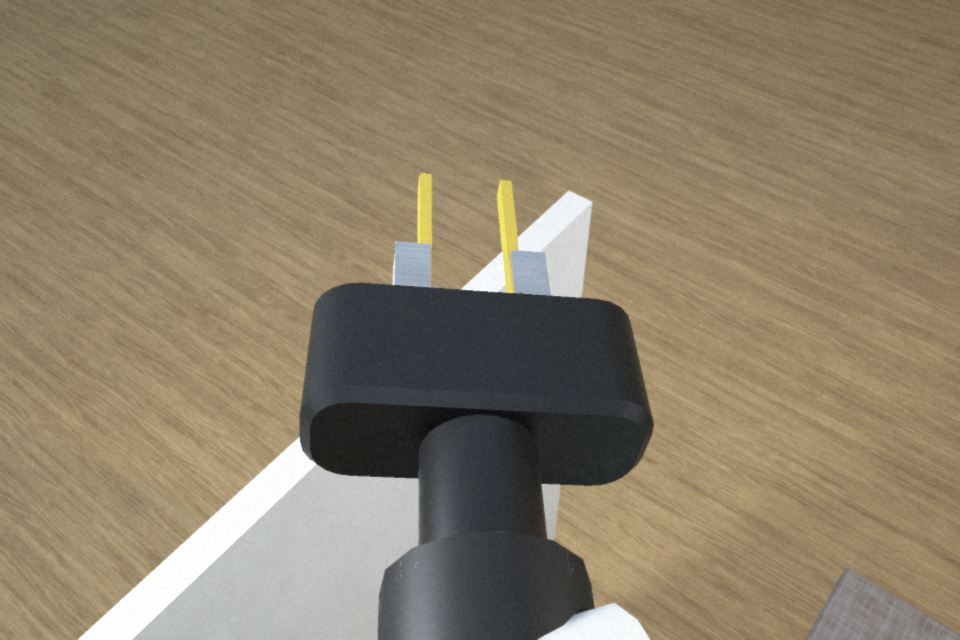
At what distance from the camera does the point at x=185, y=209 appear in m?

1.94 meters

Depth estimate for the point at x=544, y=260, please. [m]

0.41 meters

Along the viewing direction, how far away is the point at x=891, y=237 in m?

1.87 meters

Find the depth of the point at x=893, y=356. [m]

1.66 meters

